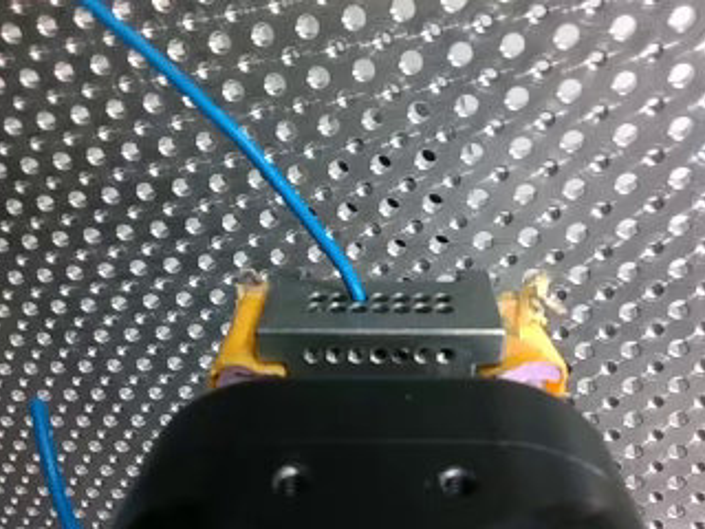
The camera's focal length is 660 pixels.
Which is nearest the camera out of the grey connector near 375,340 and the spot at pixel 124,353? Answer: Pretty sure it's the grey connector near 375,340.
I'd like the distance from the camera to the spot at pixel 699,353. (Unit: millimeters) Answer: It's about 291 millimeters away.
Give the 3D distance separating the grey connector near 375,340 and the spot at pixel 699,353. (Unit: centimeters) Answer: I get 23.4 centimeters.
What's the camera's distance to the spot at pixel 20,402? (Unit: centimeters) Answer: Roughly 42.4 centimeters from the viewpoint.
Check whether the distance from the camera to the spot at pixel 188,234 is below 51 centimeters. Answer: yes
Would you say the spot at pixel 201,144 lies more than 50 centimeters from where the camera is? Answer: no
